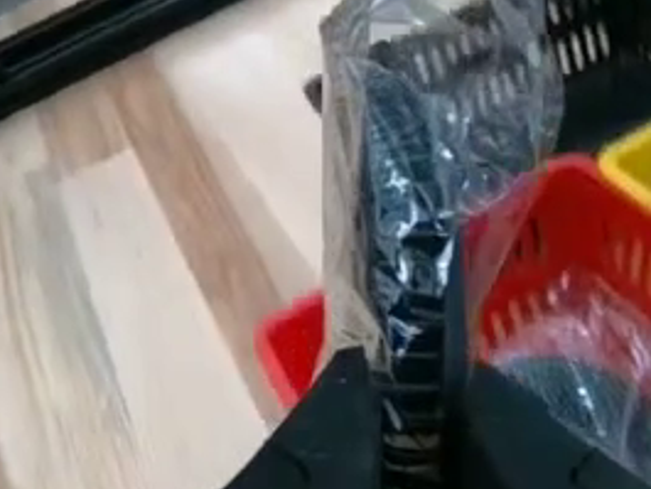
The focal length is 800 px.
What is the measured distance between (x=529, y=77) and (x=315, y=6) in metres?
0.393

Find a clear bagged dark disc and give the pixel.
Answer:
(411, 119)

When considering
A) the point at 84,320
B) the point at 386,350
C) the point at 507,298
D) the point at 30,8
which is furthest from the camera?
the point at 30,8

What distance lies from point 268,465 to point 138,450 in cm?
22.6

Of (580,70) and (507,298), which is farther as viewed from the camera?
(580,70)

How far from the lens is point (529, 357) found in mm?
234

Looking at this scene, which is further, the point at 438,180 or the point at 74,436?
the point at 74,436

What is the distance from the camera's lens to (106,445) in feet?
0.947

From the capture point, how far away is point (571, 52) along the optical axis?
34.5 centimetres

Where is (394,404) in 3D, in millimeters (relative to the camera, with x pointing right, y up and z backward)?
(8, -18, -89)

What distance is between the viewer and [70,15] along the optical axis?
1.784 ft

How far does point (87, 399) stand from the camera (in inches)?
12.11

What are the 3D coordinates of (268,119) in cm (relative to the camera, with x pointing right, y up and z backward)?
(-2.9, 6.4, -41.0)

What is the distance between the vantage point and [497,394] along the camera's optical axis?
0.089 metres

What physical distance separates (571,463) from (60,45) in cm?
50.7

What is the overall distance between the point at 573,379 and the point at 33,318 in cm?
23.8

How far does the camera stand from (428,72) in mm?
108

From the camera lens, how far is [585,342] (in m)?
0.231
